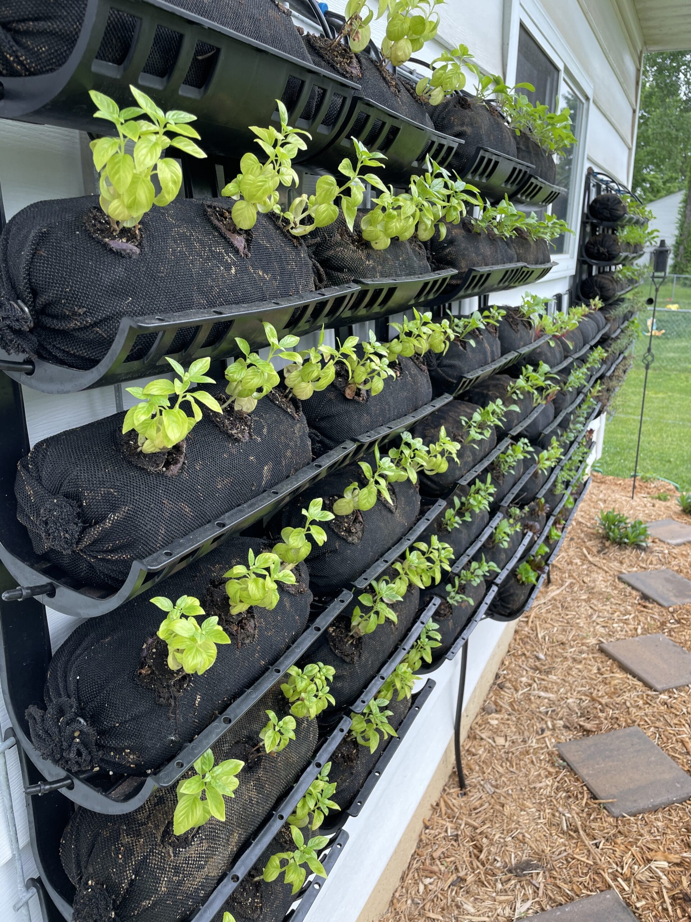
Q: distance camera the black fabric grow bag near (139, 500)
A: 79.3 cm, roughly.
